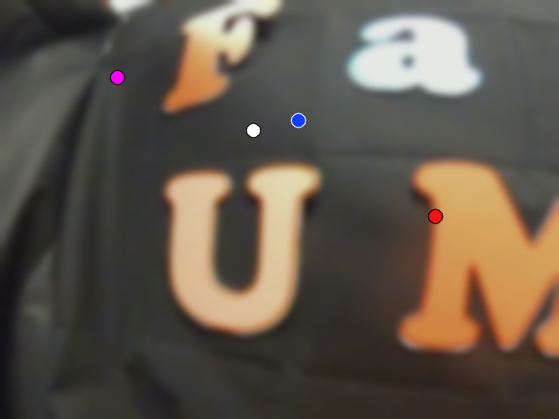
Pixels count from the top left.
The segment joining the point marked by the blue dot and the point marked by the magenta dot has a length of 50cm.
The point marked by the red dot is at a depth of 56cm.
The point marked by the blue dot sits 66cm from the camera.
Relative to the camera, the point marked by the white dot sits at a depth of 68cm.
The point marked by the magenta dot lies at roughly 84cm from the camera.
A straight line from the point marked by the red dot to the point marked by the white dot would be 35cm long.
